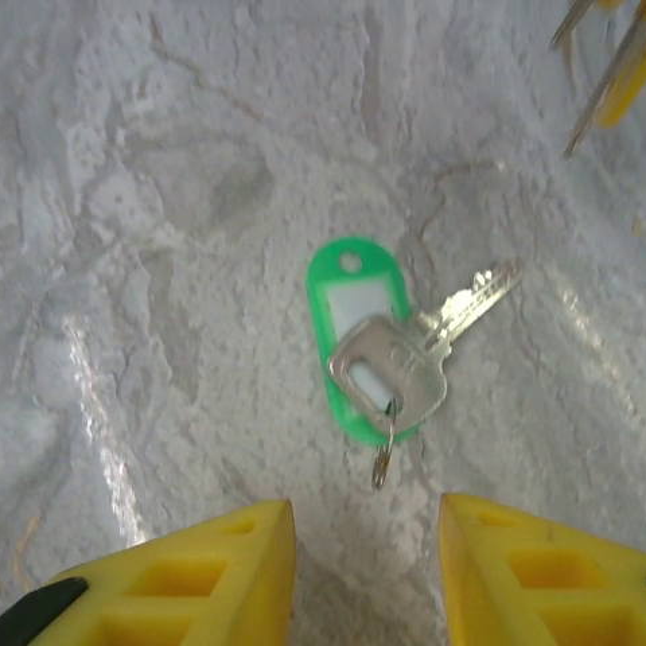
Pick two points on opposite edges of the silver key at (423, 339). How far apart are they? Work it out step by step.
True size ≈ 4.9 cm
Edge pixels: (356, 407), (498, 265)
Size in pixels = sqrt((498 - 356)^2 + (407 - 265)^2) = 201 px
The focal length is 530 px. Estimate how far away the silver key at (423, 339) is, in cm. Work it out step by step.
Depth = focal length * true size / size in pixels = 530 * 4.9 / 201 = 12.9 cm
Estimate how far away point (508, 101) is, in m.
0.143
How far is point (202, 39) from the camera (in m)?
0.144
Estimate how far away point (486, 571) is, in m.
0.065
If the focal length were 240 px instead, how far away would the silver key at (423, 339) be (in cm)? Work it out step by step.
Depth = focal length * true size / size in pixels = 240 * 4.9 / 201 = 5.9 cm
